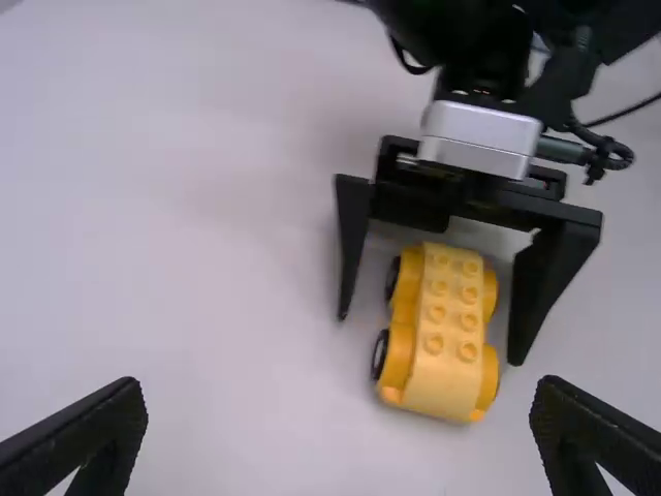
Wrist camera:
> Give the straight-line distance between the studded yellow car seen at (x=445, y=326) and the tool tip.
4.5 inches
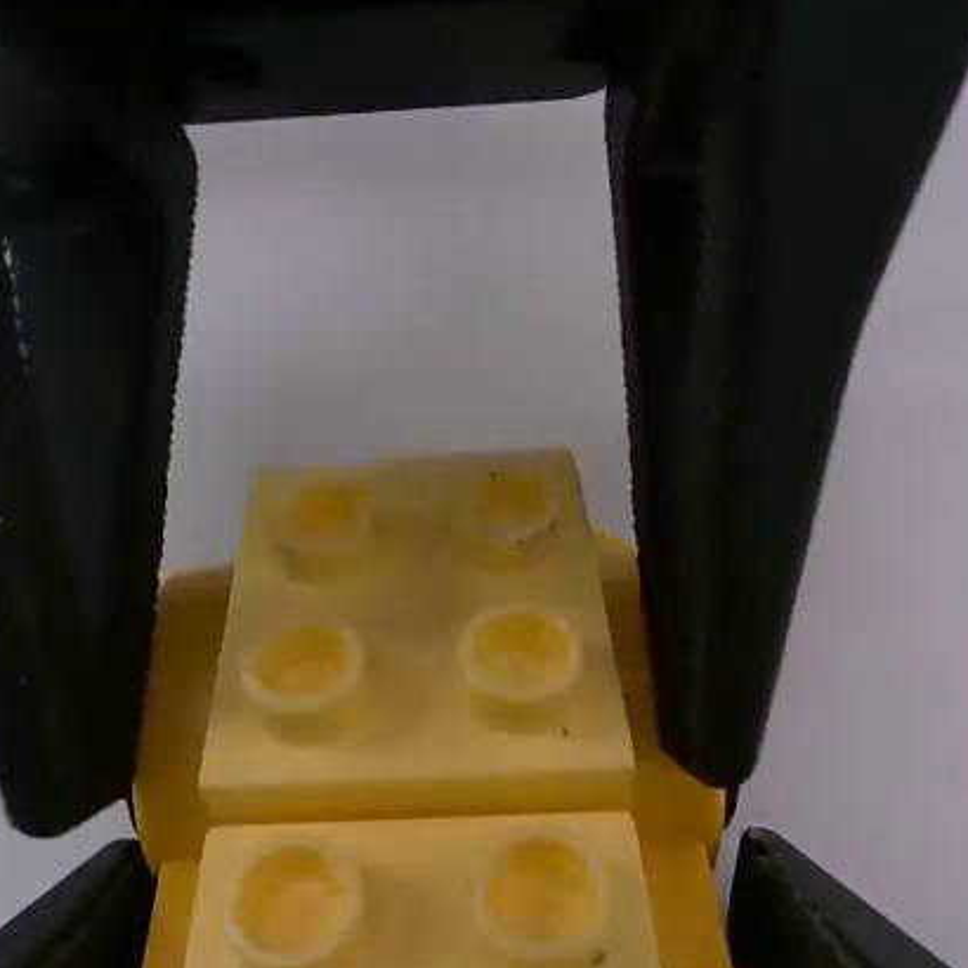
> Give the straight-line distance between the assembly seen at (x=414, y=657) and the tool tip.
1.4 inches
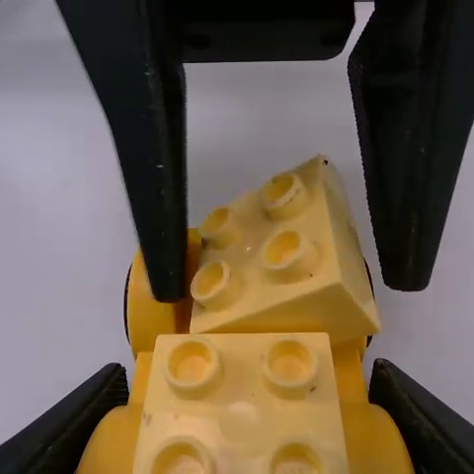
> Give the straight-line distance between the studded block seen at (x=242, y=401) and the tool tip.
1.3 inches
